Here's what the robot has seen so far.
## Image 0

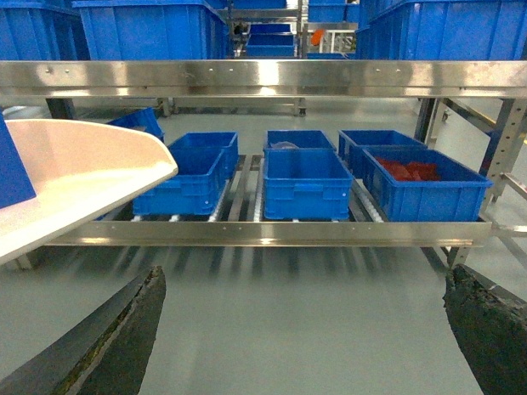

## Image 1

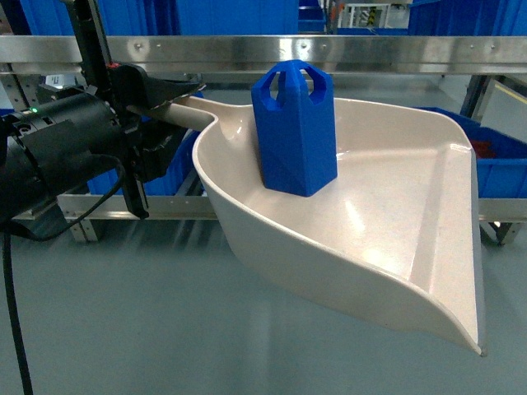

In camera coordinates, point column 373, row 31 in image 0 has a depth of 127.8 cm.
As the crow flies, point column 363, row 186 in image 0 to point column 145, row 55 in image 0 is 113.7 cm.
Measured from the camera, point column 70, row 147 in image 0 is 30.2 cm away.
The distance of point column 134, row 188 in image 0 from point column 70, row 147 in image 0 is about 9.7 cm.
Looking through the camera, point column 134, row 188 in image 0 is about 25.4 cm away.
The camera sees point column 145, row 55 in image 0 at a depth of 97.3 cm.
